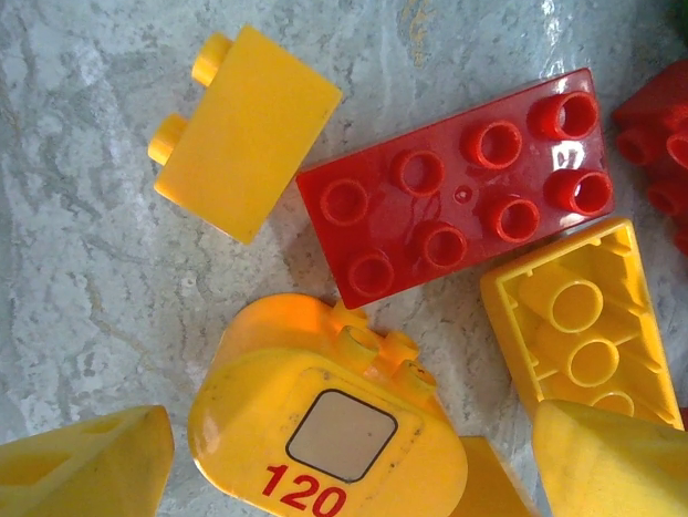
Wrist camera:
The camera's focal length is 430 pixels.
**Is it the point at (x=638, y=188) or the yellow brick near (x=248, y=127) that's farther from the camera? Answer in JSON.**
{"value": "point at (x=638, y=188)"}

**the depth at the red eight-stud brick near (x=464, y=183)? Give it in m. No need to be exact. Answer in JSON.**
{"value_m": 0.09}

**Please report the distance between the lens and the point at (x=364, y=208). Give it in m. No need to be exact. Answer in JSON.**
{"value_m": 0.08}

**Work out how far the point at (x=491, y=43) is from the camera's viewpoint. Give it in m. No need to be exact. Answer in JSON.**
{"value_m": 0.10}

